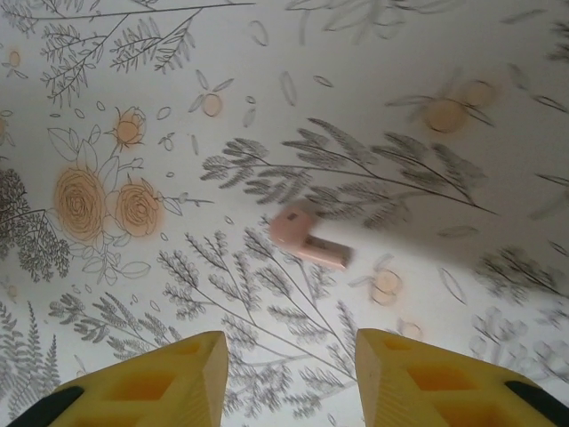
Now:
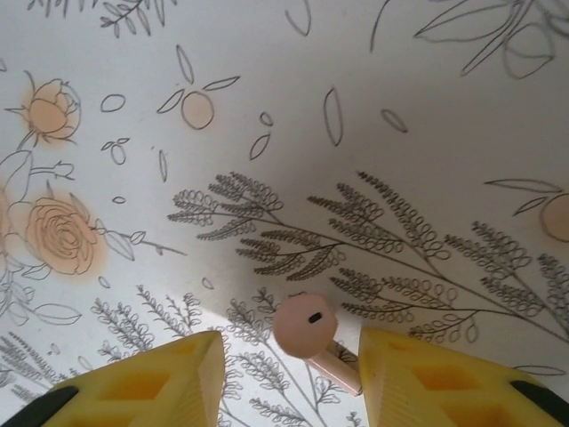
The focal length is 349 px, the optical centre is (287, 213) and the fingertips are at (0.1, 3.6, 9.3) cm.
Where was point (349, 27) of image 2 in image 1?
[288, 34]
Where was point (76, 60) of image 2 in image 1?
[142, 93]
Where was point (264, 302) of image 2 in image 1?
[266, 224]
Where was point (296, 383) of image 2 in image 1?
[297, 286]
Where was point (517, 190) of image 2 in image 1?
[405, 106]
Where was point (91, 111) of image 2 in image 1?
[151, 121]
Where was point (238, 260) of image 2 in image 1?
[246, 197]
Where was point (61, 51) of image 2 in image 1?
[134, 89]
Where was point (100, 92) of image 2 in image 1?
[156, 108]
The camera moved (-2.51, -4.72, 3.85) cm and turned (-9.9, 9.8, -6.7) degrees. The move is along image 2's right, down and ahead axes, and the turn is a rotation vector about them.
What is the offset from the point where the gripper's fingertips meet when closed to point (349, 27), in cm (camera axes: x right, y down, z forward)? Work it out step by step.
In image 1: (288, 34)
Lens distortion: small
With the camera's turn undone = (288, 34) rotated by (9.9, -9.8, 6.7) degrees = (252, -55)
Parallax in x = 252 - 349 = -97 px
Pixels from centre = 252 - 287 = -35 px
Depth = (focal length · move right - pixels from centre · move ahead) / parallax = (349 · (-2.51) - (-35) · 3.85) / (-97) = (-875.99 - (-134.75)) / (-97) = -741.24 / (-97) = 7.6 cm
Right of the camera = (x - centre x) · depth / focal length = (349 - 287) · 7.6 / 349 = 1.4 cm
Down from the camera = (y - centre y) · depth / focal length = (27 - 213) · 7.6 / 349 = -4.1 cm
From the fingertips = (right, down, depth) - fingertips = (1.4, -4.1, 7.6) - (0.1, 3.6, 9.3) = (1.3, -7.7, -1.7) cm
If I closed now, would that point be between the fingertips? no
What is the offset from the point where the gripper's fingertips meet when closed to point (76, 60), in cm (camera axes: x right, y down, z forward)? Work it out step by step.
In image 1: (142, 93)
Lens distortion: small
With the camera's turn undone = (142, 93) rotated by (9.9, -9.8, 6.7) degrees = (71, -19)
Parallax in y = -19 - 60 = -79 px
Pixels from centre = -19 - 213 = -232 px
Depth = (focal length · move down - pixels from centre · move ahead) / parallax = (349 · (-4.72) - (-232) · 3.85) / (-79) = (-1647.28 - (-893.2)) / (-79) = -754.08 / (-79) = 9.5 cm
Right of the camera = (x - centre x) · depth / focal length = (76 - 287) · 9.5 / 349 = -5.7 cm
Down from the camera = (y - centre y) · depth / focal length = (60 - 213) · 9.5 / 349 = -4.2 cm
From the fingertips = (right, down, depth) - fingertips = (-5.7, -4.2, 9.5) - (0.1, 3.6, 9.3) = (-5.8, -7.8, 0.2) cm
If I closed now, would that point be between the fingertips? no
